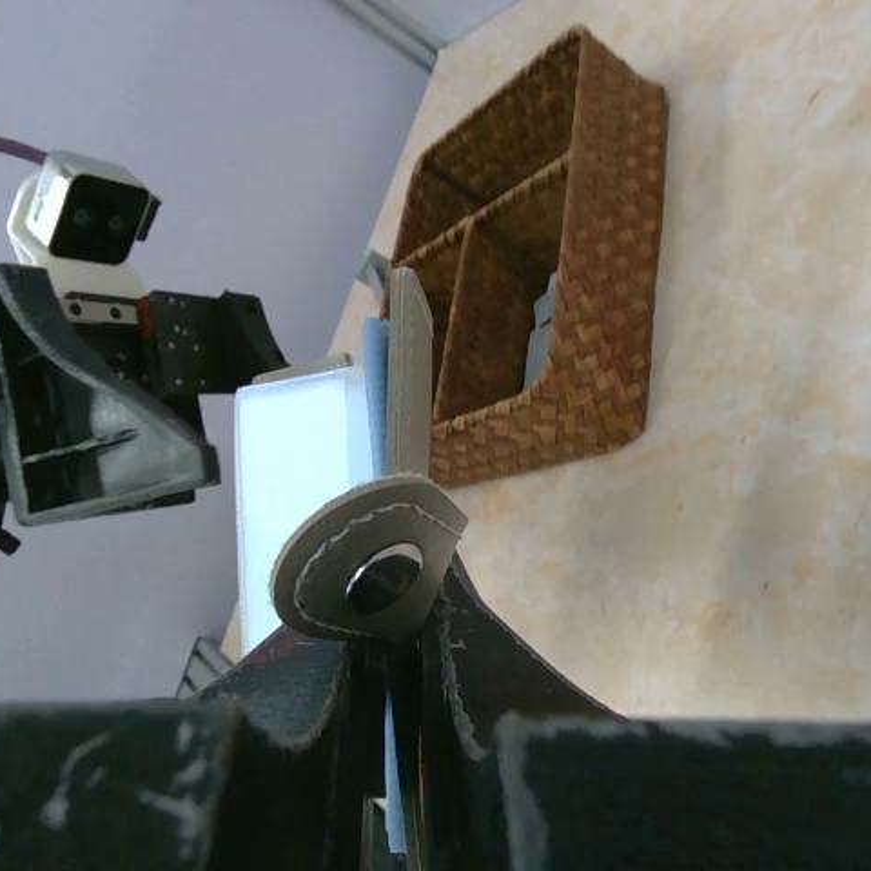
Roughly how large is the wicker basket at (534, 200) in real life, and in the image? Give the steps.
Actual span: about 27.9 cm
Edges: (510, 472), (540, 53)
Apparent span = sqrt((540 - 510)^2 + (472 - 53)^2) = 420 px
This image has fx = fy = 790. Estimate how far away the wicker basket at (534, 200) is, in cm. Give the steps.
Depth = focal length * actual span / apparent span = 790 * 27.9 / 420 = 52.5 cm
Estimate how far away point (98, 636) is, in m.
0.796
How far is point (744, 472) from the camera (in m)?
0.372
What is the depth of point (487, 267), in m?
0.515
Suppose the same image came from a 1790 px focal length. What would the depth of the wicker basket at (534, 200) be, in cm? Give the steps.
Depth = focal length * actual span / apparent span = 1790 * 27.9 / 420 = 118.9 cm
